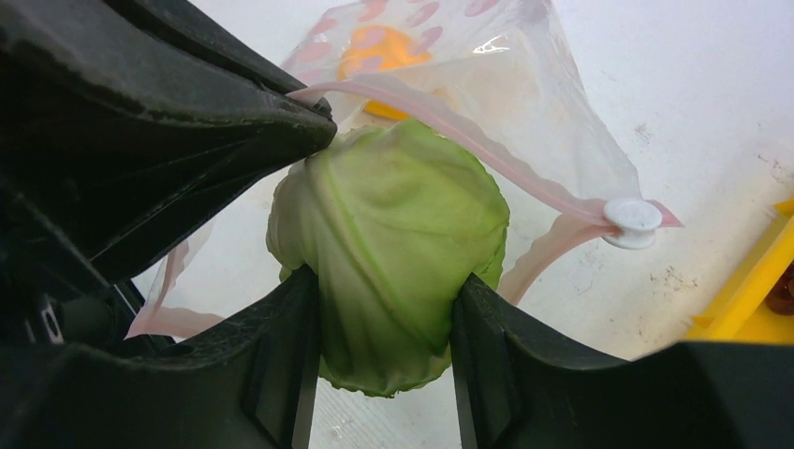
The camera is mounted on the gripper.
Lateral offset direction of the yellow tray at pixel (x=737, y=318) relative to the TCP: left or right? right
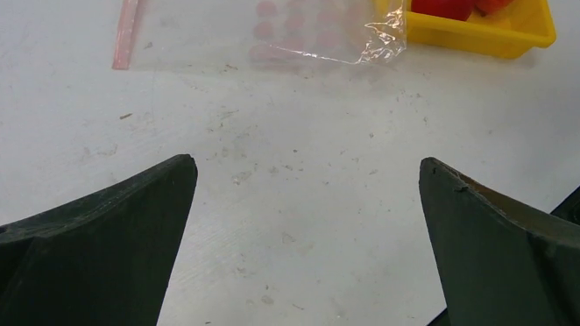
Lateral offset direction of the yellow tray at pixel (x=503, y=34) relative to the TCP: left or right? right
